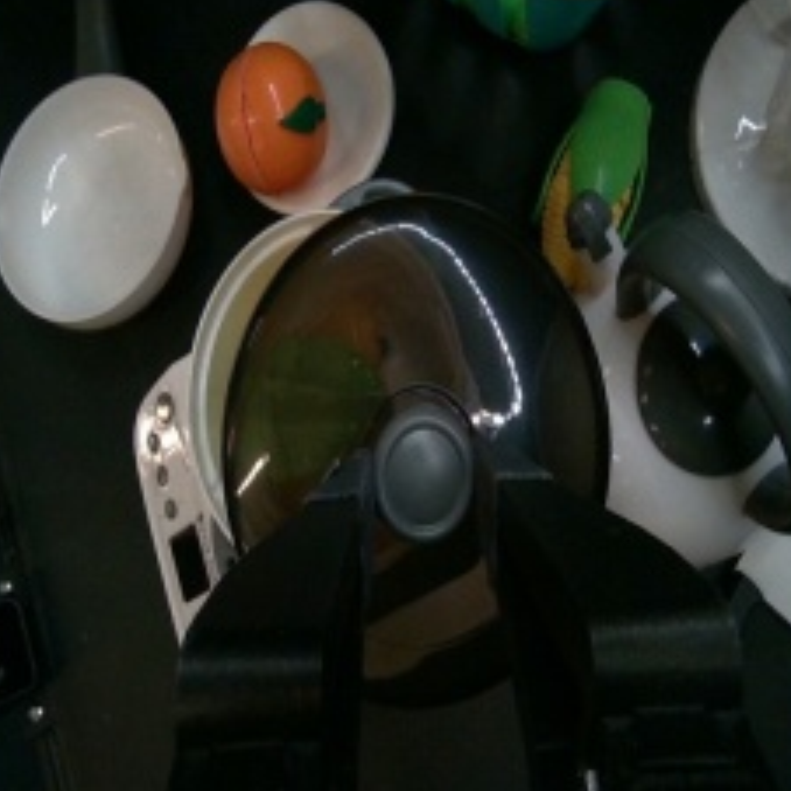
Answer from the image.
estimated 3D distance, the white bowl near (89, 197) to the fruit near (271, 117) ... 5.6 in
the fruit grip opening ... 2.1 in
